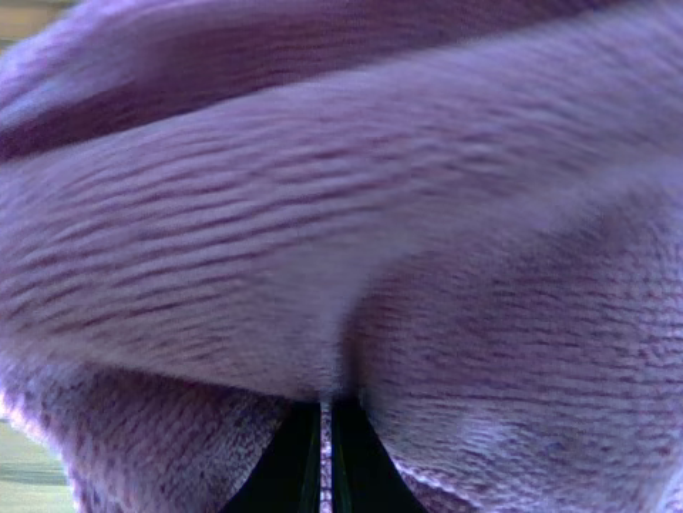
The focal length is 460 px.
[request] How far is the surface at <162, 328> from where the picture was taken? Measure in centimeters. Number only.
[reply] 8.3
[request] Need depth of the surface at <83, 44> from the camera. Measure in centimeters. Number only.
[reply] 7.3
[request] How far back from the lens is the surface at <115, 302>? Measure in centimeters. Number only.
[reply] 8.1
[request] How far does the surface at <175, 288> lie from the point of view of this shot? Measure in centimeters. Number only.
[reply] 8.0
[request] please estimate depth for the surface at <356, 366>
Measure in centimeters. Number only.
[reply] 8.8
[request] How far is the surface at <453, 70> from where the picture was taken? Measure in centimeters. Number only.
[reply] 7.6
[request] Is the surface at <138, 56> less than 10 cm away from where the picture was taken?
[reply] yes
